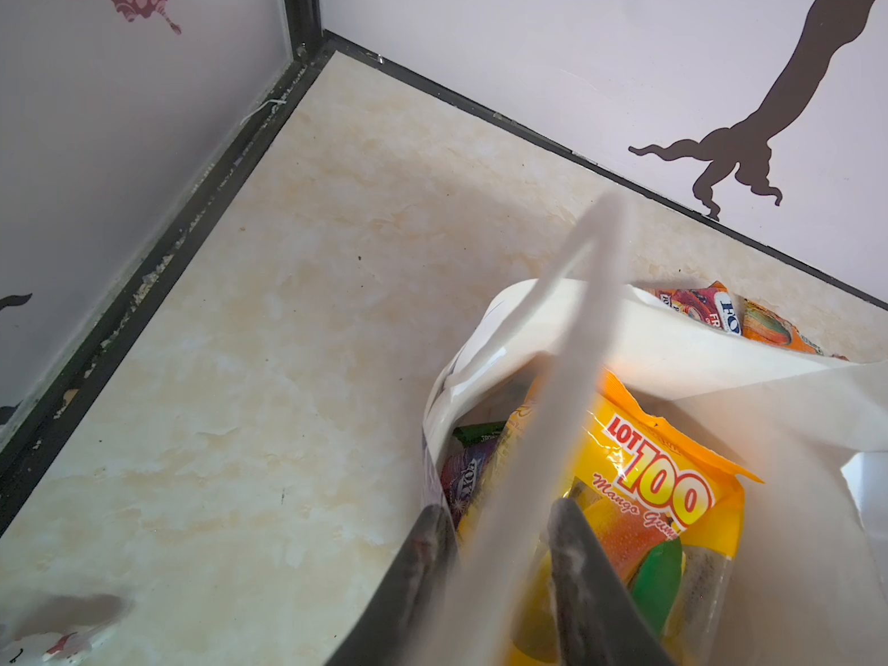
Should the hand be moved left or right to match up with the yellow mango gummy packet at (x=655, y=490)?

From what I can see, right.

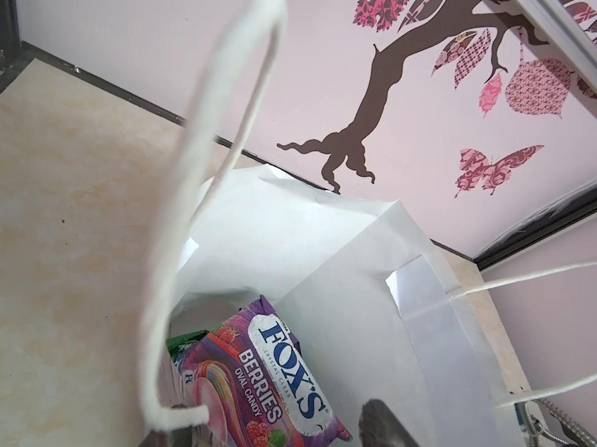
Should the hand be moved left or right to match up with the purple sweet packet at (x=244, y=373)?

From what I can see, left.

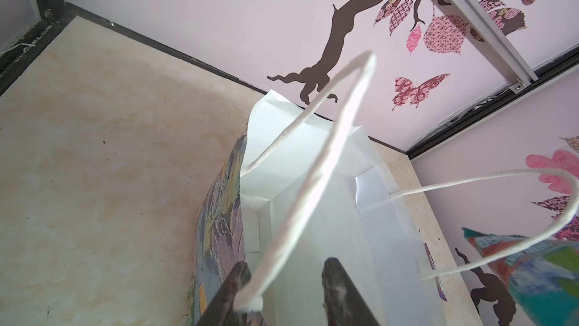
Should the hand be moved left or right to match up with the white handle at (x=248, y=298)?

From what I can see, left.

